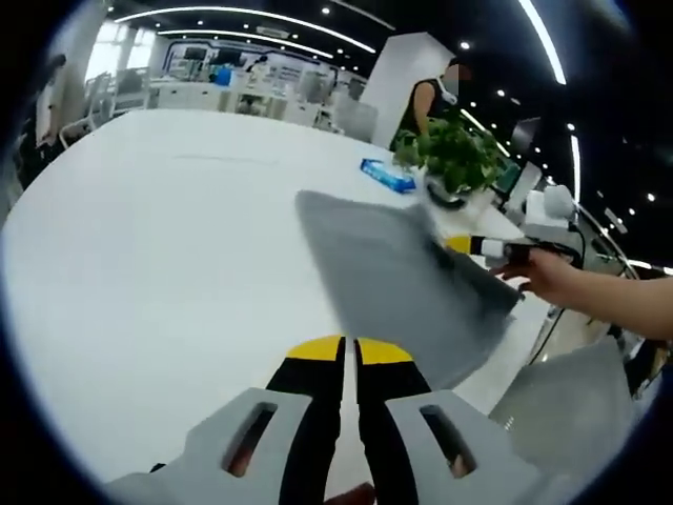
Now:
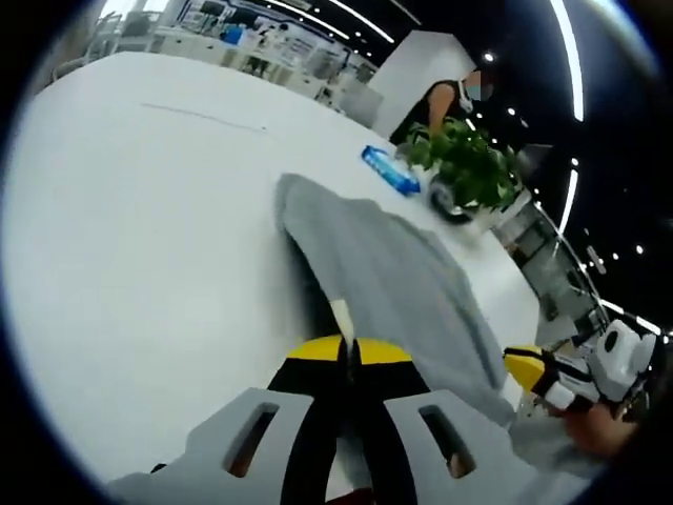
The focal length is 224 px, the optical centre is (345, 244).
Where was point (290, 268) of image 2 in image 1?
[313, 245]
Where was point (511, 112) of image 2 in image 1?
[501, 93]
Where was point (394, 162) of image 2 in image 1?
[390, 168]
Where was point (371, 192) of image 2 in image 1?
[372, 195]
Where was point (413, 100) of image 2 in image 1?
[406, 105]
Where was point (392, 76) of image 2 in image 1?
[382, 85]
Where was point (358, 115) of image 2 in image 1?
[357, 130]
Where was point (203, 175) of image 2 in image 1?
[244, 198]
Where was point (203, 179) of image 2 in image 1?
[245, 201]
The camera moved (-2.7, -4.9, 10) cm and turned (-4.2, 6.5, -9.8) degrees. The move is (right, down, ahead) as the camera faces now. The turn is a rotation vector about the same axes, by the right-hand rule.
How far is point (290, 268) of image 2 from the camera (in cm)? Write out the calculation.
Match in image 1: (313, 245)
Lens distortion: small
With the camera's turn undone = (313, 245) rotated by (4.2, -6.5, 9.8) degrees = (288, 221)
Parallax in y = 221 - 268 = -47 px
Pixels from centre = 221 - 244 = -23 px
Depth = (focal length × move down - pixels from centre × move ahead) / parallax = (224 × (-4.9) - (-23) × 10) / (-47) = (-1097.6 - (-230)) / (-47) = -867.6 / (-47) = 18.5 cm
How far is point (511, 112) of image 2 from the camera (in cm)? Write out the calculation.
Match in image 1: (501, 93)
Lens distortion: too large to triangulate
Estimated depth ≈ 292.9 cm
